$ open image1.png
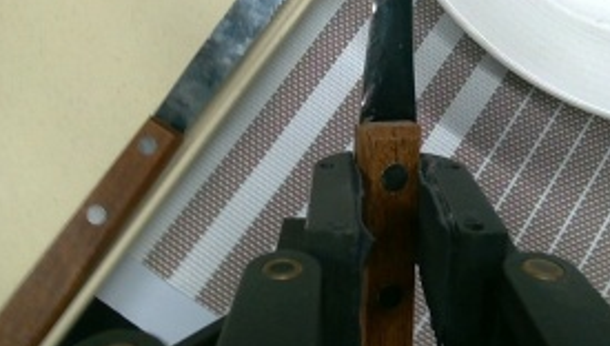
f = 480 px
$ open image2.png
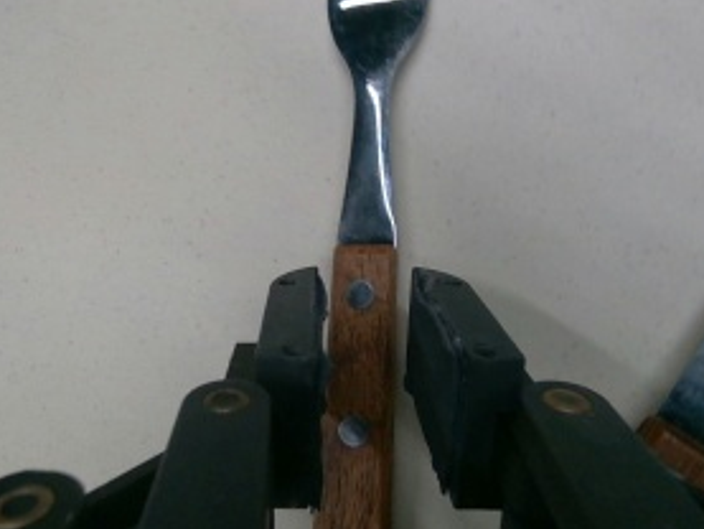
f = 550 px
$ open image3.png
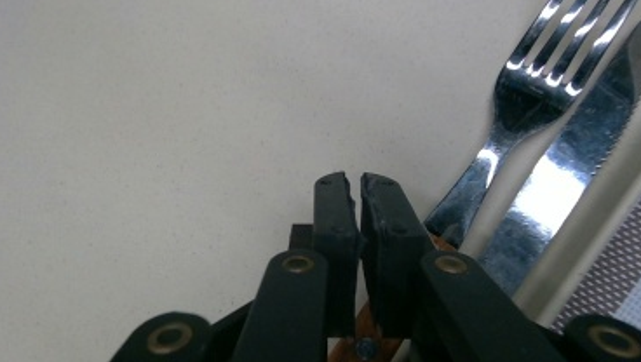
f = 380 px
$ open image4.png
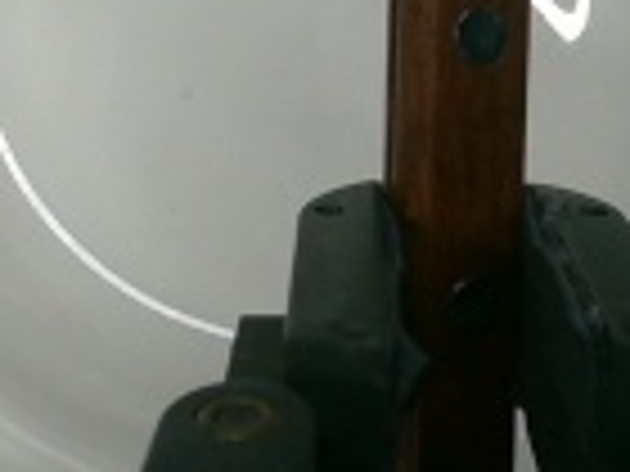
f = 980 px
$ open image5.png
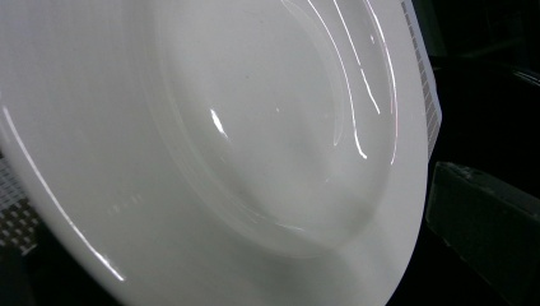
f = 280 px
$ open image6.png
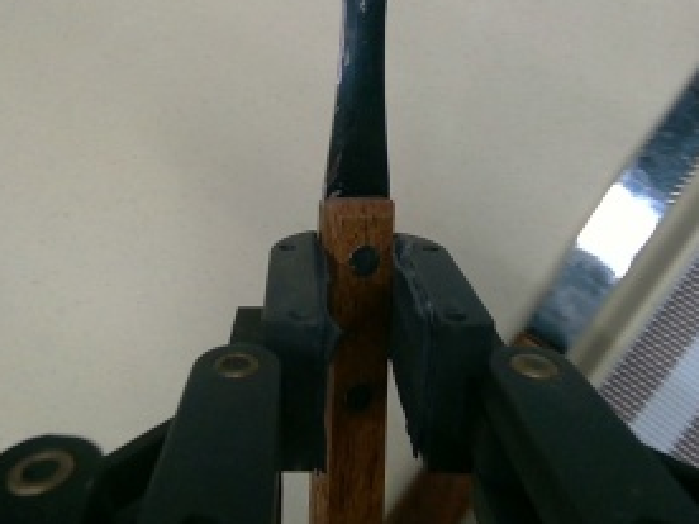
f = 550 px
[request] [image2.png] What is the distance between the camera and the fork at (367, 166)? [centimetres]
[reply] The camera is 12.5 centimetres from the fork at (367, 166).
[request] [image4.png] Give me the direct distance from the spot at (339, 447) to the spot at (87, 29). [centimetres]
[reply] I get 11.7 centimetres.
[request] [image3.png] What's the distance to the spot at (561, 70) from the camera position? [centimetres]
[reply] It's 12.0 centimetres away.
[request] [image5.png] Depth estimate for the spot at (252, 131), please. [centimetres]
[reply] Roughly 12.0 centimetres from the viewpoint.
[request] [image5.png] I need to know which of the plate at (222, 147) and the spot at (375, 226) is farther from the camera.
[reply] The spot at (375, 226) sits farther back.
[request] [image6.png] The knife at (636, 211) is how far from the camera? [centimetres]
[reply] It's 15.9 centimetres away.
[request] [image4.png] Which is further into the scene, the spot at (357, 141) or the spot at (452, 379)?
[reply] I think the spot at (357, 141).
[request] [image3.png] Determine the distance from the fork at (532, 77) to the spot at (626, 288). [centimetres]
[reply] Approximately 6.9 centimetres.
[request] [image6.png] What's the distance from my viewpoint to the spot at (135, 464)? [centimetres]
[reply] Roughly 6.1 centimetres from the viewpoint.
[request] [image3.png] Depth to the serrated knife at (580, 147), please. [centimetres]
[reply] It's about 11.3 centimetres away.
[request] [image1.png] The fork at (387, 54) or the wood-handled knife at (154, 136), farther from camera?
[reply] That would be the wood-handled knife.
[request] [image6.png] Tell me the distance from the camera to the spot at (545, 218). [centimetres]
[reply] Somewhere near 16.6 centimetres.
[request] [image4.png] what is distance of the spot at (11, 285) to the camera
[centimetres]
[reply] About 16.0 centimetres from the camera.
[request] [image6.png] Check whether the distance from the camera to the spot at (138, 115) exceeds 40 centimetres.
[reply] no
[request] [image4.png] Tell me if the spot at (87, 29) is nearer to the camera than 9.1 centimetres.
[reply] no
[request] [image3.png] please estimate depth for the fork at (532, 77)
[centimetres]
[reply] Approximately 12.2 centimetres.
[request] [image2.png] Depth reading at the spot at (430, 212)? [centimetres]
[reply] 12.3 centimetres or so.
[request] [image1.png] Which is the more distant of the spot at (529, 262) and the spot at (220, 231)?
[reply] The spot at (220, 231) sits farther back.
